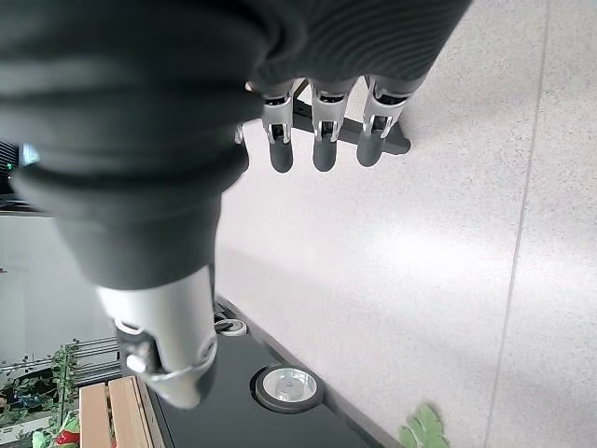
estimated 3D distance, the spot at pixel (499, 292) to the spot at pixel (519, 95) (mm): 282
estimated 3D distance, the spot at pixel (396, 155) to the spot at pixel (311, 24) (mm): 575
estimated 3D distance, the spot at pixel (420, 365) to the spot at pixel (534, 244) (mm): 271
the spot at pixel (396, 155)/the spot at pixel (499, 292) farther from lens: spot at pixel (396, 155)
